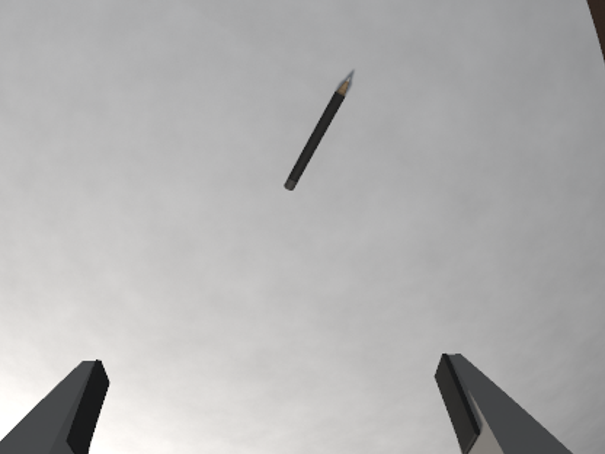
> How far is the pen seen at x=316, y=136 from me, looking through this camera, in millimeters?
291 millimeters
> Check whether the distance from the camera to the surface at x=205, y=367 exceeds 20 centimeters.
yep
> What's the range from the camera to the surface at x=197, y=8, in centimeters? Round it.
25 centimeters
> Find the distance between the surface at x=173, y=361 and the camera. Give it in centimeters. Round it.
39 centimeters
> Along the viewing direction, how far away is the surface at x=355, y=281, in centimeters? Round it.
36 centimeters
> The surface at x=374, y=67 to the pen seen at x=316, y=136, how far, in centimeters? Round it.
7 centimeters
